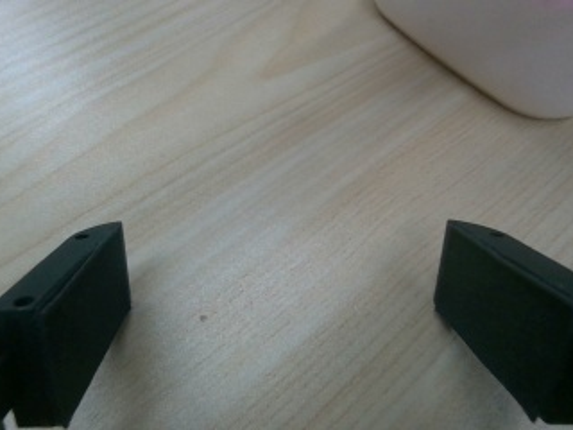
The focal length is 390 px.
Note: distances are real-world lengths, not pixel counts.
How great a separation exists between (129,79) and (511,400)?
0.149m

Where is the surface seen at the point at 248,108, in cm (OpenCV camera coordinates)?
(-1.4, -3.7, 13.4)

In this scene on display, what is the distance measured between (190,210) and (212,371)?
45mm

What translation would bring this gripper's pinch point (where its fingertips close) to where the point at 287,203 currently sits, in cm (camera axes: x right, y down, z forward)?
(0.0, -1.0, 0.4)

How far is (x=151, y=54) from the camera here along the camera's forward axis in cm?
14.3

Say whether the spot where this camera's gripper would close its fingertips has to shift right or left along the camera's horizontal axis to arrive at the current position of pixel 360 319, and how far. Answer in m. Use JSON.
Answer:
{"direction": "right", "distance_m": 0.019}

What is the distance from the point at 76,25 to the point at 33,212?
0.284 ft

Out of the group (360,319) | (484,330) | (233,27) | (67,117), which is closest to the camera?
(484,330)

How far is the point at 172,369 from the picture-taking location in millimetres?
91

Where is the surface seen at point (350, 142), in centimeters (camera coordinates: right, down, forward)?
(2.1, -2.4, 13.1)

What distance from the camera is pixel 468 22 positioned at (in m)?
0.135

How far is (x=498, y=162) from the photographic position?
13.3 centimetres

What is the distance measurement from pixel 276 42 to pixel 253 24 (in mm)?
14

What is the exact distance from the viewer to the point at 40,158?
0.116 m

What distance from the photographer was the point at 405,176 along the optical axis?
126mm

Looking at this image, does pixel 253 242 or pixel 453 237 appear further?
pixel 253 242

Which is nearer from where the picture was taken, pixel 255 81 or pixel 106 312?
pixel 106 312

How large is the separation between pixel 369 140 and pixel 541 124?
6.3 centimetres

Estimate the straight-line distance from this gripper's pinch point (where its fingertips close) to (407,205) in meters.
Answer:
0.038

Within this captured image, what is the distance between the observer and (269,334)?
98 millimetres

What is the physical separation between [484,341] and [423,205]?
1.93 inches

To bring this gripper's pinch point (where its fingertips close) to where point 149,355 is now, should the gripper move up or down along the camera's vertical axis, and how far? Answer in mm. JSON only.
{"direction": "down", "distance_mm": 28}

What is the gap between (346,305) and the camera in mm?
104

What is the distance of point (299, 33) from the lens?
0.514ft

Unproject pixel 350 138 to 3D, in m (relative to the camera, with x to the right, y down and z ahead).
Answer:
(0.021, -0.025, 0.132)

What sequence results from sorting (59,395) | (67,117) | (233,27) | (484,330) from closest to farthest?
1. (59,395)
2. (484,330)
3. (67,117)
4. (233,27)

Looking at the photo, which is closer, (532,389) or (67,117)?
(532,389)
